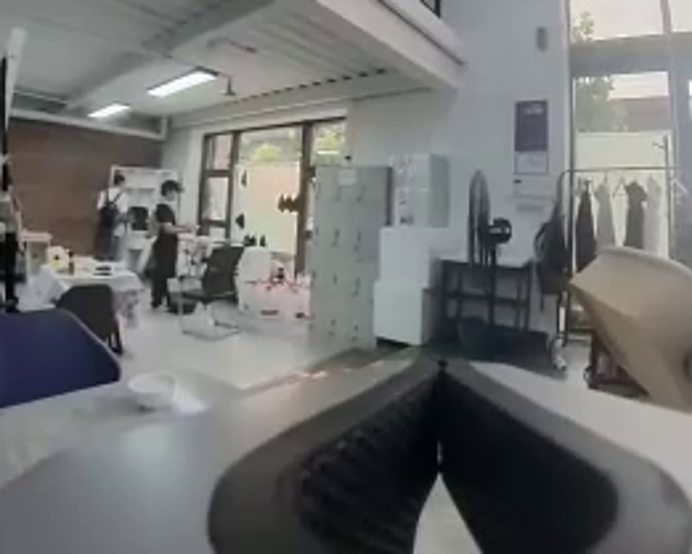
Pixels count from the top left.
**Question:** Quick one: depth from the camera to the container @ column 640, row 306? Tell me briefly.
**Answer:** About 0.6 feet from the camera.

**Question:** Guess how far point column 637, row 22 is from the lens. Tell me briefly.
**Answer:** Somewhere near 8.1 feet.

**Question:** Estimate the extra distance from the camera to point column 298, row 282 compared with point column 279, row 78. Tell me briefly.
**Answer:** Around 2.4 feet, I think.

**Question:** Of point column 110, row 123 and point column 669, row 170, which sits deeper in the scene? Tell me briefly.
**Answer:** Probably point column 110, row 123.

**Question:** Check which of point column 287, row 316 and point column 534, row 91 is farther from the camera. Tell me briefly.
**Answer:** Point column 287, row 316 lies farther out.

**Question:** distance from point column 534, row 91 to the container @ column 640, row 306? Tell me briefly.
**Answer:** I get 11.7 feet.

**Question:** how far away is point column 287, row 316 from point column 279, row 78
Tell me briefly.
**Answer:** That's roughly 8.9 feet.

